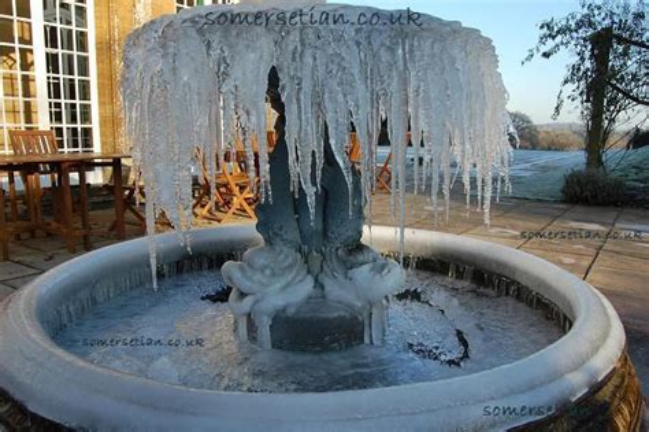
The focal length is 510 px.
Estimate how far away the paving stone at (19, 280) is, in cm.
397.1
